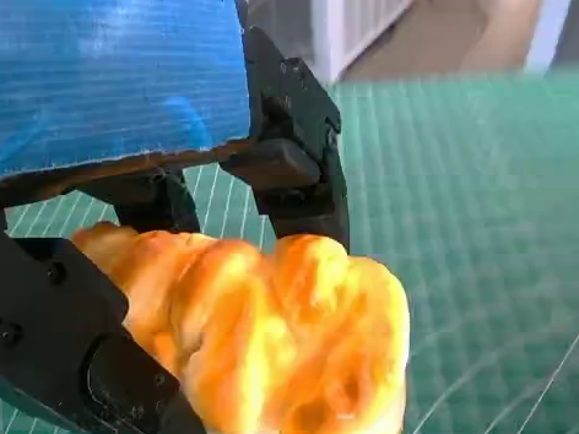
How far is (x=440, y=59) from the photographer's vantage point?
1.536 m

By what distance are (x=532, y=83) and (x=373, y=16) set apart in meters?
1.316

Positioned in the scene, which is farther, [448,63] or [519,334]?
[448,63]

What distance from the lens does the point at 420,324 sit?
193 millimetres

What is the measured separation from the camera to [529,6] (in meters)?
1.745

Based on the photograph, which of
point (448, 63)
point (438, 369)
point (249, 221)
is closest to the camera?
point (438, 369)

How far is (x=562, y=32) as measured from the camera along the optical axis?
1065 millimetres

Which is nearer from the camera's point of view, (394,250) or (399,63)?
(394,250)

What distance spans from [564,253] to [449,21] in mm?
1717

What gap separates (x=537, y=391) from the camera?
0.562ft

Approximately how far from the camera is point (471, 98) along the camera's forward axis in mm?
303

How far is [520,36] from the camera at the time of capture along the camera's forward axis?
1598 mm

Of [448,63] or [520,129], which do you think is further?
[448,63]

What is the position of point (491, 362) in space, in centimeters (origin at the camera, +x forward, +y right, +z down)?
(18.0, 7.3, 5.3)

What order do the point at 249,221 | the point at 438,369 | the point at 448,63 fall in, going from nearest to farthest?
the point at 438,369
the point at 249,221
the point at 448,63

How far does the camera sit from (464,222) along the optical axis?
0.758ft

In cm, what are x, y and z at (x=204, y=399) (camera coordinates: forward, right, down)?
(10.5, -1.9, 4.0)

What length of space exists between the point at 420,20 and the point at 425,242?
5.684ft

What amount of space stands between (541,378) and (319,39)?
1254mm

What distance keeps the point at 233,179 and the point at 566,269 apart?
162 millimetres

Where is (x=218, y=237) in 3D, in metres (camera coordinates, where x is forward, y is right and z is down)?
(0.236, -0.035, 0.010)

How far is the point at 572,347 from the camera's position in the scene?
0.598 feet

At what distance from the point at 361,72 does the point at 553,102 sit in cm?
127.5
